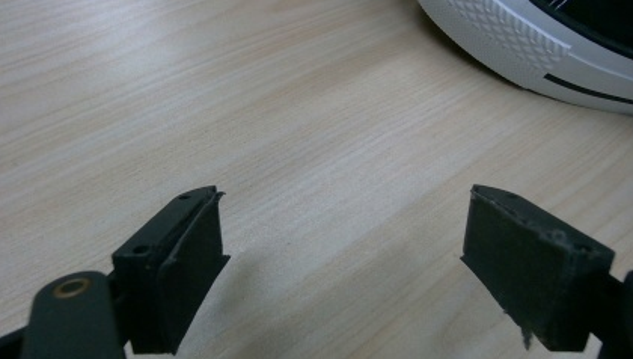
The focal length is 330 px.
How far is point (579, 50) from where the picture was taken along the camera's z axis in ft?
0.44

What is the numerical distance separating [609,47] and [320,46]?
0.405 ft

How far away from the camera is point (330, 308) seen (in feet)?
0.35

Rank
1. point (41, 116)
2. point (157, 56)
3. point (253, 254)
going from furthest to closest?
point (157, 56) → point (41, 116) → point (253, 254)

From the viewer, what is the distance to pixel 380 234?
121 mm

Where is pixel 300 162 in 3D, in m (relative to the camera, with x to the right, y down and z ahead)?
(-0.006, -0.007, 0.134)

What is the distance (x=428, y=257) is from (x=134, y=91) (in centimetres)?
14.4

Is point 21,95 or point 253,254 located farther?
point 21,95

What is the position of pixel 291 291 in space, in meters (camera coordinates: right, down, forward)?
(-0.008, 0.038, 0.109)

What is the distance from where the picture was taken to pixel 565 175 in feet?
0.45

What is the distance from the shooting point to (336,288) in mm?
110

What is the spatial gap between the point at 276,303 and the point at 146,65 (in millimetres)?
127

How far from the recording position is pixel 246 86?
0.15 m

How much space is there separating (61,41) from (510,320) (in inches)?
9.04

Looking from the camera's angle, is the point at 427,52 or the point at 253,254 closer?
the point at 253,254

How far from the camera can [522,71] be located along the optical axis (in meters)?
0.15

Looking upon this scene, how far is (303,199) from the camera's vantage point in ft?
0.41
